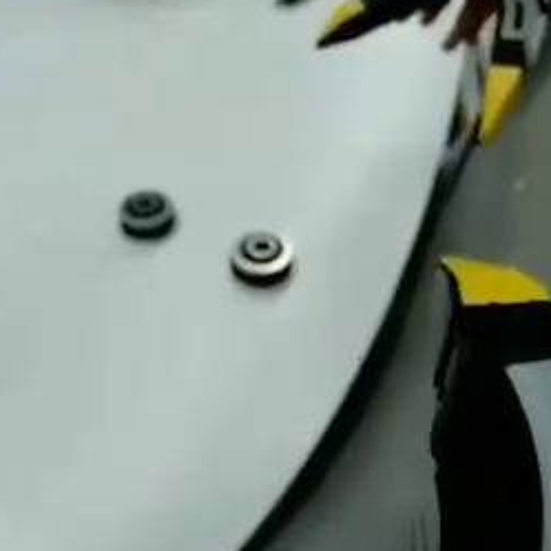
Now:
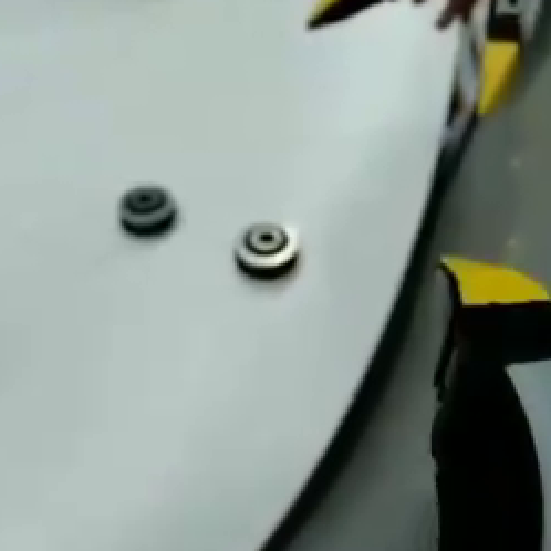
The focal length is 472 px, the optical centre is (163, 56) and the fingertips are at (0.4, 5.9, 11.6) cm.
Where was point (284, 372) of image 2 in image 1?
[274, 377]
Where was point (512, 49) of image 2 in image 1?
[515, 73]
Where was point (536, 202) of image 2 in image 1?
[534, 222]
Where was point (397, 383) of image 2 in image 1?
[387, 388]
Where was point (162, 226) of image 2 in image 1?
[161, 231]
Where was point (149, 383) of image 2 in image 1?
[142, 383]
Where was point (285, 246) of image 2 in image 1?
[280, 255]
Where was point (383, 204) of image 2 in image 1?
[382, 218]
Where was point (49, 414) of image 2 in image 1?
[43, 411]
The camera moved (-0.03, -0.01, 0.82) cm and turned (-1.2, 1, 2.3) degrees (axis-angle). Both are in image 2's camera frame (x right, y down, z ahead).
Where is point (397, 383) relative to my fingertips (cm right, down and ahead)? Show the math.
In image 1: (387, 388)
Lens distortion: too large to triangulate
Depth by eye: about 19.1 cm
Right of the camera: about 13.0 cm
Down from the camera: about 18.2 cm
From the fingertips = (right, down, depth) - fingertips = (13.0, 18.2, 19.1) - (0.4, 5.9, 11.6) = (12.6, 12.3, 7.5) cm
Is that point where the fingertips would close? no
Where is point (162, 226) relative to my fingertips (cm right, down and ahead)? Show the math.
In image 1: (161, 231)
Lens distortion: small
Without the rotation = (161, 231) rotated by (1.2, -1, -2.3) degrees = (160, 220)
Shift in y = 220 - 226 = -6 px, too small to triangulate
Depth by eye: about 32.7 cm
Right of the camera: about -0.1 cm
Down from the camera: about 12.4 cm
From the fingertips = (right, down, depth) - fingertips = (-0.1, 12.4, 32.7) - (0.4, 5.9, 11.6) = (-0.5, 6.5, 21.1) cm
Is that point where the fingertips would close? no
